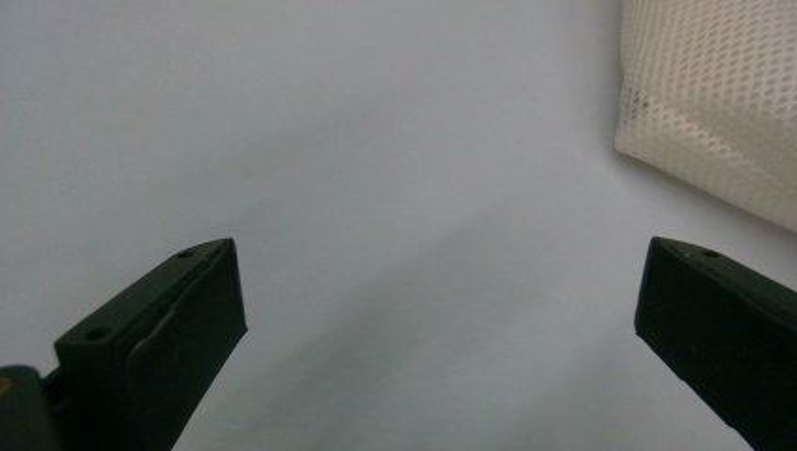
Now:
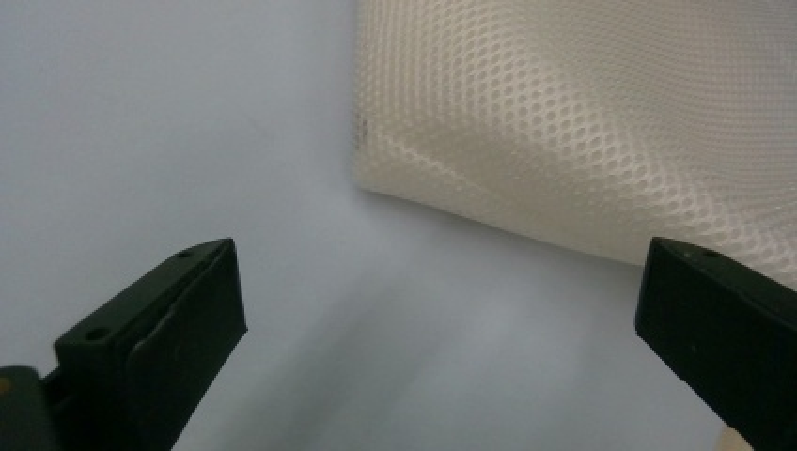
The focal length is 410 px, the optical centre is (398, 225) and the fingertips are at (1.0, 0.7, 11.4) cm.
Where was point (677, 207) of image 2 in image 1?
out of view
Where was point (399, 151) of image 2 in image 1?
[679, 125]
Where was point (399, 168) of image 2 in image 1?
[675, 140]
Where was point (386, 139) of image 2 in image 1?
[667, 114]
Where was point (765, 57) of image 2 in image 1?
out of view
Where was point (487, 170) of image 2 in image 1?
[767, 150]
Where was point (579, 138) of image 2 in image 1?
out of view
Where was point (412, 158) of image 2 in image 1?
[690, 132]
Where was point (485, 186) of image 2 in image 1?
[759, 166]
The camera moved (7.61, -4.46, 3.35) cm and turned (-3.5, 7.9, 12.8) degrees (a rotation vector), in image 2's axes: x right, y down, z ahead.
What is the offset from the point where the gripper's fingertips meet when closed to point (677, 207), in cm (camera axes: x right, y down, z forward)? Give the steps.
Match in image 1: out of view, so can't triangulate
Depth ≈ 12.5 cm
Right of the camera = (x - centre x) × depth / focal length = (677 - 398) × 12.5 / 410 = 8.5 cm
Down from the camera = (y - centre y) × depth / focal length = (207 - 225) × 12.5 / 410 = -0.5 cm
From the fingertips = (right, down, depth) - fingertips = (8.5, -0.5, 12.5) - (1.0, 0.7, 11.4) = (7.5, -1.2, 1.1) cm
Between the fingers? no
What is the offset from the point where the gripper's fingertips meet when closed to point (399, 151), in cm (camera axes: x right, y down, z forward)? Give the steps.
Match in image 1: (679, 125)
Lens distortion: small
Corrected for the turn = (679, 125) rotated by (3.5, -7.9, -12.8) degrees = (578, 56)
Parallax in x = 578 - 399 = 179 px
Pixels from centre = 578 - 398 = 180 px
Depth = (focal length × move right - pixels from centre × move ahead) / parallax = (410 × 7.61 - 180 × 3.35) / 179 = (3120.1 - 603) / 179 = 2517.1 / 179 = 14.1 cm
Right of the camera = (x - centre x) × depth / focal length = (399 - 398) × 14.1 / 410 = 0.0 cm
Down from the camera = (y - centre y) × depth / focal length = (151 - 225) × 14.1 / 410 = -2.5 cm
From the fingertips = (right, down, depth) - fingertips = (0.0, -2.5, 14.1) - (1.0, 0.7, 11.4) = (-1.0, -3.2, 2.7) cm
Between the fingers? no
